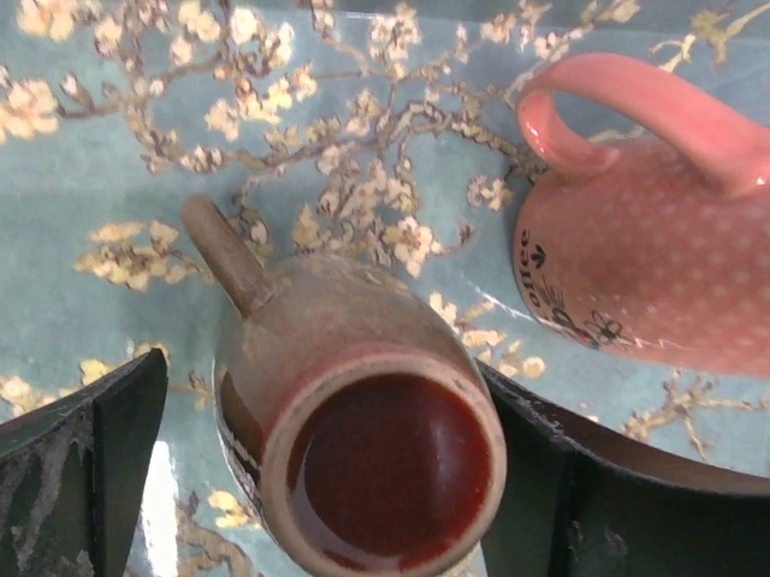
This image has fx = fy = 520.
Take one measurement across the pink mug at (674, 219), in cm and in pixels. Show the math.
Real size: about 6.9 cm
Opposite edges: (669, 363), (679, 79)
Size in the image = sqrt((679 - 669)^2 + (363 - 79)^2) = 284 px
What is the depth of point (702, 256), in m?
0.108
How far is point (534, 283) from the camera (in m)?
0.166
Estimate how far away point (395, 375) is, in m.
0.086
